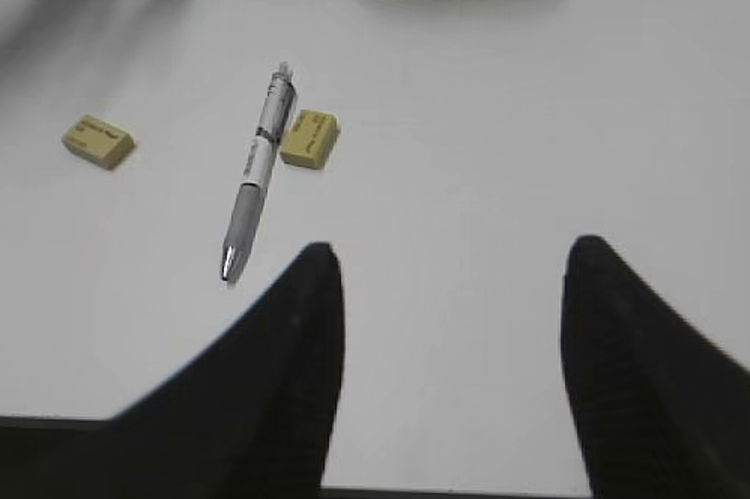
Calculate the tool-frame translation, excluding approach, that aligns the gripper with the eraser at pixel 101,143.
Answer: 7.5 in left, 3.8 in down.
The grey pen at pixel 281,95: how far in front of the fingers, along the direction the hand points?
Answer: About 12.0 in.
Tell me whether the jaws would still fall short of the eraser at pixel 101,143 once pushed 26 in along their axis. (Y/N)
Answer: N.
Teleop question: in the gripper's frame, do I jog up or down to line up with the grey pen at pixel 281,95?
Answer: Down.
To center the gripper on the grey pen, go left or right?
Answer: Left.
